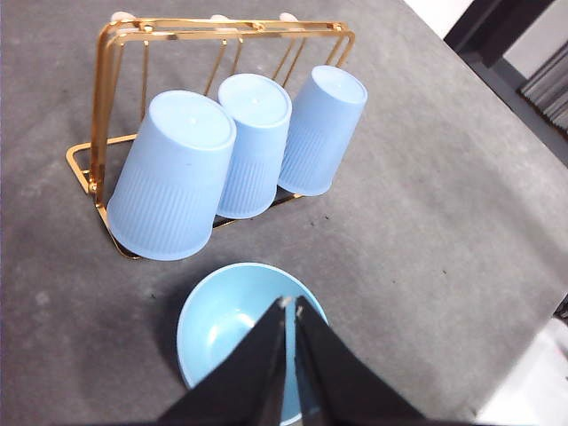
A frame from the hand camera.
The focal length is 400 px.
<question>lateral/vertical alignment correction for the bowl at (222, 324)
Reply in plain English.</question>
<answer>You'd go 5.8 cm left and 13.3 cm down.</answer>
